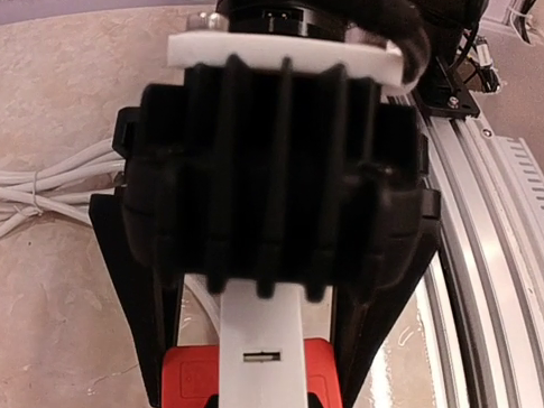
From the lens, point <38, 220> is about 26.0 cm away.
Point <163, 39> and point <103, 80> sit about 9.9 cm from each other.
Relative to the camera, point <163, 39> is deeper than point <103, 80> by 5.8 cm.
